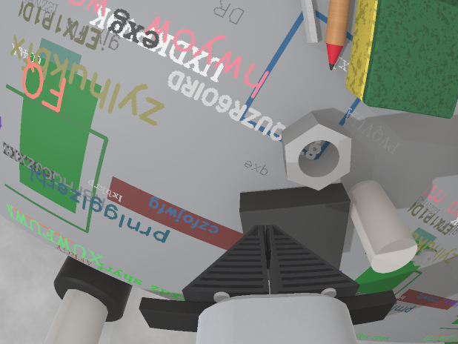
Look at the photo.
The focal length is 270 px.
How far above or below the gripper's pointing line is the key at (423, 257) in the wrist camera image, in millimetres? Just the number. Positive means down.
106
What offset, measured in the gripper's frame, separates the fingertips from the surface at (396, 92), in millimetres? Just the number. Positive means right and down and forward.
[66, -65, 25]
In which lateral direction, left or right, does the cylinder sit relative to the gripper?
right
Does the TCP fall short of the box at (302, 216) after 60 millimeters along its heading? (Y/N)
N
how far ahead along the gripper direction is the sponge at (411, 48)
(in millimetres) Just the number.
24
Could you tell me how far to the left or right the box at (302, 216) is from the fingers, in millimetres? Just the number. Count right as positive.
27
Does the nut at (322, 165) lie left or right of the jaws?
right
